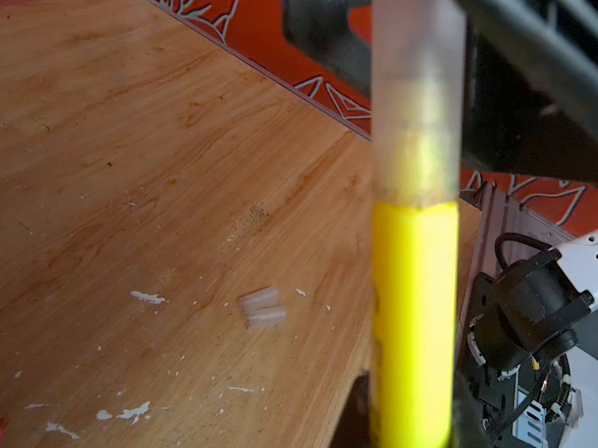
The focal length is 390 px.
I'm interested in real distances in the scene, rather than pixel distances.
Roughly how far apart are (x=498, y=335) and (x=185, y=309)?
315 millimetres

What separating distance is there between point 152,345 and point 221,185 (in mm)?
186

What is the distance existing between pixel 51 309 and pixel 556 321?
43.2 centimetres

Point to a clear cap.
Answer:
[415,82]

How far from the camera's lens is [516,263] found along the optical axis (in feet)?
1.19

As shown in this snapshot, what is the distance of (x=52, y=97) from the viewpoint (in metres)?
0.53

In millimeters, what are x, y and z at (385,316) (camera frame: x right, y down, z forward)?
(14, 14, 62)

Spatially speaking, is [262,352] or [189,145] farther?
[189,145]

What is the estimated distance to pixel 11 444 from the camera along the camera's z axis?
0.34m

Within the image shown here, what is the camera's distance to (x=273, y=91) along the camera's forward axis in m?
0.65

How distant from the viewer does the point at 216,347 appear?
1.292ft

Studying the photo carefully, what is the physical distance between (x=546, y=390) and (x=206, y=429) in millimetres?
371

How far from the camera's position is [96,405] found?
1.163 feet

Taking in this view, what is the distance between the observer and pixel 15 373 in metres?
0.36

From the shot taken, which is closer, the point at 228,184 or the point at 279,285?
the point at 279,285

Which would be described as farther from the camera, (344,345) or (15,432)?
(344,345)

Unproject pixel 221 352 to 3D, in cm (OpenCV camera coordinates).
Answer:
(-6.3, 10.5, 39.2)

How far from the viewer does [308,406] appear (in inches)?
14.88
